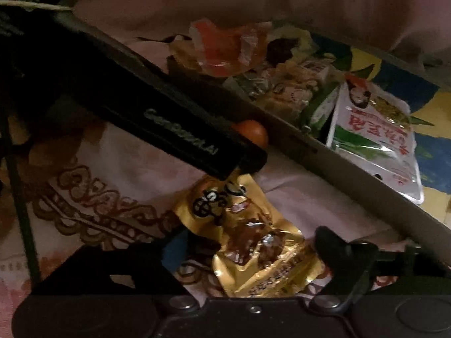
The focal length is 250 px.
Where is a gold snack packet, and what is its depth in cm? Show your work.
Position in the image: (265, 257)
Opposite edges: (212, 260), (281, 214)
Size in the image = sqrt((281 - 212)^2 + (260 - 214)^2) = 83 px
Real size: about 4.9 cm
Depth = focal length * real size / size in the image = 250 * 4.9 / 83 = 14.8 cm
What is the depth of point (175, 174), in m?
0.173
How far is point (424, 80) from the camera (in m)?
0.284
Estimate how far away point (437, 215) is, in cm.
17.2
